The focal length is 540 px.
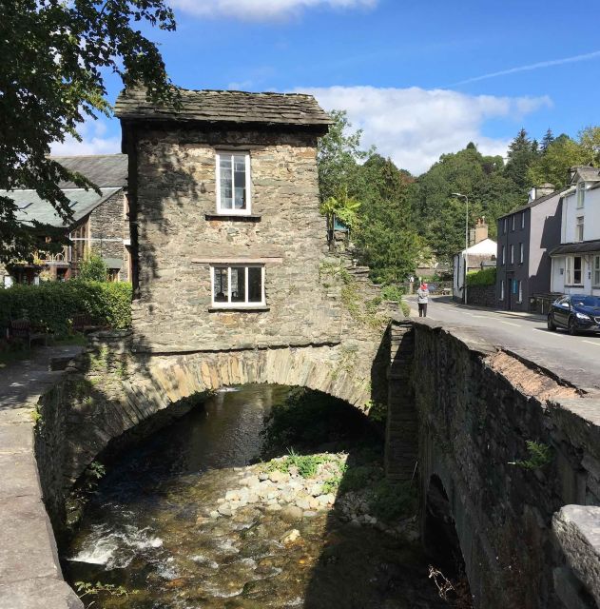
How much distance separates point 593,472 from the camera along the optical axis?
3.49 m

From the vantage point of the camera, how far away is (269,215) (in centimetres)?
1332

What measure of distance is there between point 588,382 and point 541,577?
1.66 metres

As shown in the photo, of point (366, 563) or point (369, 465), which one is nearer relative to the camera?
point (366, 563)

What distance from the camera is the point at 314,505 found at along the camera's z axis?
1349 centimetres

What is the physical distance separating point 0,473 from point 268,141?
10046mm

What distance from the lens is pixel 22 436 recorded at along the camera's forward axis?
6.63 m

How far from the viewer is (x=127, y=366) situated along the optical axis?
12625mm

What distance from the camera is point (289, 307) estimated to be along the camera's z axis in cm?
1345

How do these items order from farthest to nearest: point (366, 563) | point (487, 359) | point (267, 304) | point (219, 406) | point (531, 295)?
point (531, 295)
point (219, 406)
point (267, 304)
point (366, 563)
point (487, 359)

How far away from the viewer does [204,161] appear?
12992mm

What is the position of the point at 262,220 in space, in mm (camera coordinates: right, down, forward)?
(-916, -2078, 13297)

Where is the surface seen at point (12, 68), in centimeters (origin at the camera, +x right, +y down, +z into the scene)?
(-488, -402, 916)

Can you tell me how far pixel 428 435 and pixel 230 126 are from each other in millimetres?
8398

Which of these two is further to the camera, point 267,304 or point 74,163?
point 74,163

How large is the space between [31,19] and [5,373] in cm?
723

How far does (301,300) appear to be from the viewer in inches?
531

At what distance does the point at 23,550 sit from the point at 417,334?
9850 millimetres

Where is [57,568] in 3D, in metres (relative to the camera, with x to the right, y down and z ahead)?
(-1.47, 1.60, 3.26)

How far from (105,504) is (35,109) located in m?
9.55

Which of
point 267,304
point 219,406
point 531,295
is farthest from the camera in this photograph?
point 531,295

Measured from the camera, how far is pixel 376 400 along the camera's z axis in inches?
545

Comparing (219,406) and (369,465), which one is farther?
(219,406)
